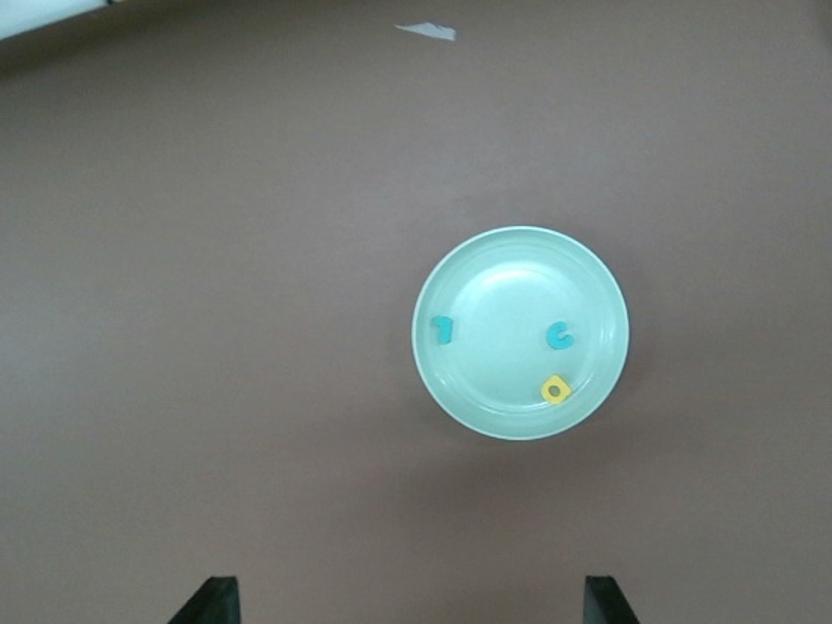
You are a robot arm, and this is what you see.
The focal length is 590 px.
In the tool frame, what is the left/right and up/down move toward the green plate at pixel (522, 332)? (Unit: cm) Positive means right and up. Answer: (7.7, 6.2)
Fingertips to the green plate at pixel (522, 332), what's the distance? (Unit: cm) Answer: 41.0
